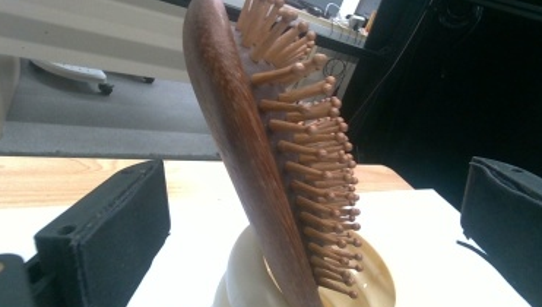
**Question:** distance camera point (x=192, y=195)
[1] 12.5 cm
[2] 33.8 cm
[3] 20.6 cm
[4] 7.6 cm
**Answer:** 2

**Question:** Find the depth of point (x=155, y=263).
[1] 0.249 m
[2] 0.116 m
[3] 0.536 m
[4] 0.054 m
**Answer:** 1

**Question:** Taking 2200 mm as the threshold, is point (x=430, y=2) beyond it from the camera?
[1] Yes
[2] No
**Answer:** 2

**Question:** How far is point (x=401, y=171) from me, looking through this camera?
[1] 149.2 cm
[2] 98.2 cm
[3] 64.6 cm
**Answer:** 1

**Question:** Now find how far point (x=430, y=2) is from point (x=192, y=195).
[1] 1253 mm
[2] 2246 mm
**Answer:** 1

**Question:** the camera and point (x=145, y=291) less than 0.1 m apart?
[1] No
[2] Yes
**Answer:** 1

